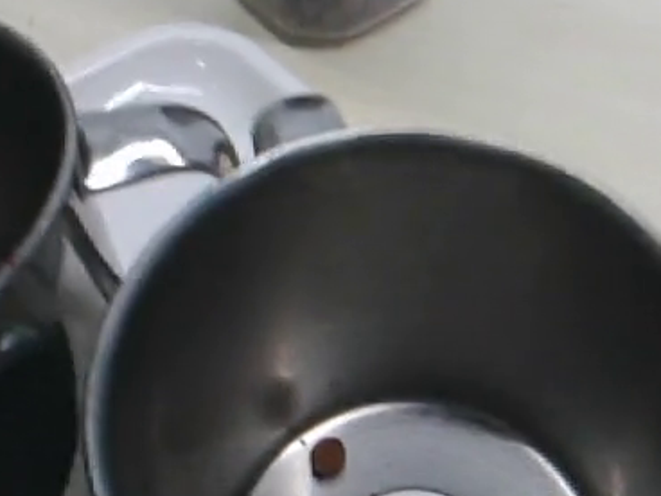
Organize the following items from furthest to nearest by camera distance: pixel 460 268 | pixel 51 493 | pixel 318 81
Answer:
pixel 318 81 > pixel 460 268 > pixel 51 493

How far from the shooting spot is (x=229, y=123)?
254mm

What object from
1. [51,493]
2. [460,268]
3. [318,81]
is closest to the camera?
[51,493]

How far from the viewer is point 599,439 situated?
0.136 m

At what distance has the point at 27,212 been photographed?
0.582 feet

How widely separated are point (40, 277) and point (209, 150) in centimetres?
3.5

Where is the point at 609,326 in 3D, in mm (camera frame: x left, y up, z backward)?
(-40, -11, -127)

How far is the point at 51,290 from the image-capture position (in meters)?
0.147

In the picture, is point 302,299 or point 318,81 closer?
point 302,299

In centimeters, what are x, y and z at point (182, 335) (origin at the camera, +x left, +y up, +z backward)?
(2.1, -1.2, -13.1)

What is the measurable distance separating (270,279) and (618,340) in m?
0.053

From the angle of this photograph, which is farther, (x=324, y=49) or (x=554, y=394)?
(x=324, y=49)

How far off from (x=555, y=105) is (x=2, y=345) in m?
0.191

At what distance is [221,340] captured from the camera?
0.454 ft

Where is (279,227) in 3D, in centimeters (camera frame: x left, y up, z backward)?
(0.8, 0.3, -13.6)

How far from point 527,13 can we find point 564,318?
0.175 meters

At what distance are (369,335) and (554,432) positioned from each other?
3.3cm

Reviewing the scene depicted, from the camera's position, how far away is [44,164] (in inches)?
6.36

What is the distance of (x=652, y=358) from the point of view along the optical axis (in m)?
0.122

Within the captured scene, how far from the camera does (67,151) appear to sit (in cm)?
14.3

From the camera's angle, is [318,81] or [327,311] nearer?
[327,311]

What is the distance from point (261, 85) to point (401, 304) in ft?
0.423

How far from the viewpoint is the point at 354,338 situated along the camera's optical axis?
14.9cm
